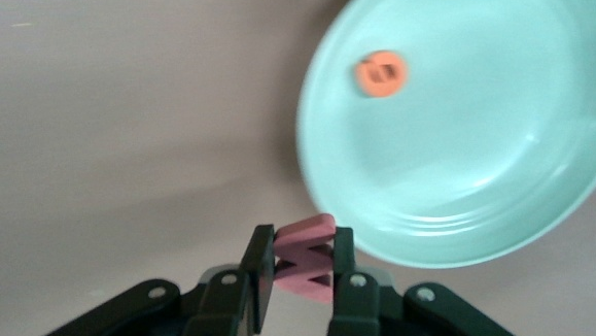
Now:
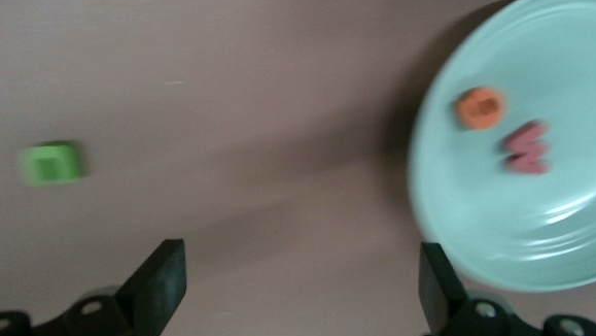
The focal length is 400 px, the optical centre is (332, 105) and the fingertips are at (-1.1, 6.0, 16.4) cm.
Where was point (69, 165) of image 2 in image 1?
out of view
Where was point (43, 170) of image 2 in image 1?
out of view
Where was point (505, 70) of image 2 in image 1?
[409, 34]
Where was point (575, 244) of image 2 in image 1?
[475, 223]
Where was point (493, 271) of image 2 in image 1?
[382, 247]
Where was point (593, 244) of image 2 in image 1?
[492, 223]
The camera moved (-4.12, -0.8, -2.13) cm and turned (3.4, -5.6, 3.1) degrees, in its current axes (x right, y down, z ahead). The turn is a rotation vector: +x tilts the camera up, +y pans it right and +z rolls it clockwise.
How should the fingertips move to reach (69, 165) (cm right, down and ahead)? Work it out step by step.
Same point in image 1: out of view, so can't triangulate
Depth by eye ~ 22.3 cm
Right of the camera = (x - centre x) * depth / focal length = (69 - 332) * 22.3 / 400 = -14.7 cm
Down from the camera = (y - centre y) * depth / focal length = (165 - 105) * 22.3 / 400 = 3.3 cm
Offset = (right, down, depth) - fingertips = (-14.7, 3.3, 22.3) - (-1.1, 6.0, 16.4) = (-13.6, -2.7, 5.9) cm
If I closed now, would that point be between the fingertips? no
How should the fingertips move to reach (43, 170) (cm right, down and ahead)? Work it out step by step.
Same point in image 1: out of view, so can't triangulate
Depth by eye ~ 22.3 cm
Right of the camera ~ -16.3 cm
Down from the camera ~ 3.7 cm
Offset = (right, down, depth) - fingertips = (-16.3, 3.7, 22.3) - (-1.1, 6.0, 16.4) = (-15.2, -2.3, 5.9) cm
If I closed now, would that point be between the fingertips? no
